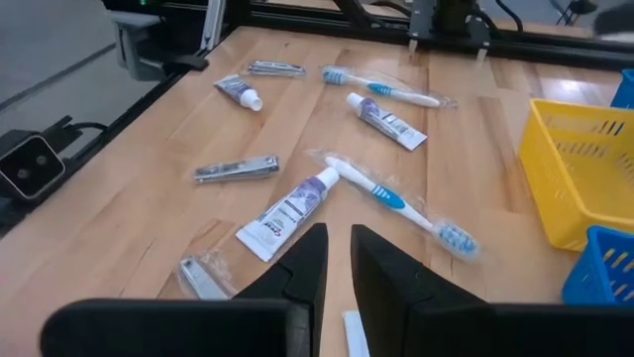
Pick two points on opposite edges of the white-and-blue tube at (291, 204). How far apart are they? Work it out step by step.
Real size ≈ 9.4 cm
Edges: (251, 249), (323, 169)
Size in the image = √((323 − 251)² + (249 − 169)²) = 108 px
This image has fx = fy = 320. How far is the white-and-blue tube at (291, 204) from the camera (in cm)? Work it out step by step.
Distance from the camera = focal length × real size ÷ size in the image = 320 × 9.4 ÷ 108 = 27.9 cm
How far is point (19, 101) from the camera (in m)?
1.749
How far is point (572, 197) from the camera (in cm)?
22.5
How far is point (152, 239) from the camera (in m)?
0.260
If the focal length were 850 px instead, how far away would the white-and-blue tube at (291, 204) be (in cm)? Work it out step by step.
Distance from the camera = focal length × real size ÷ size in the image = 850 × 9.4 ÷ 108 = 74.0 cm
